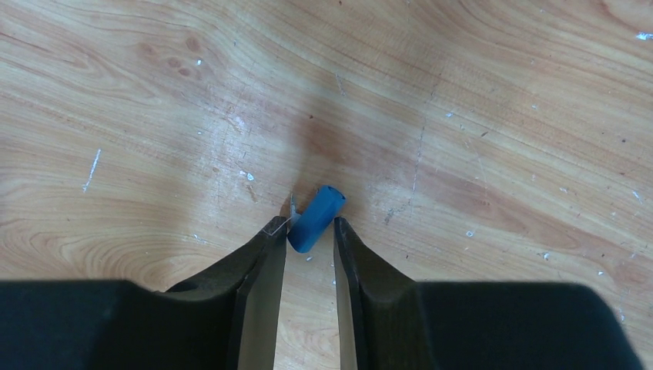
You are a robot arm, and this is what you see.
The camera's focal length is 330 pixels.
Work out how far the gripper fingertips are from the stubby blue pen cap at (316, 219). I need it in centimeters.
0.6 cm in a straight line.
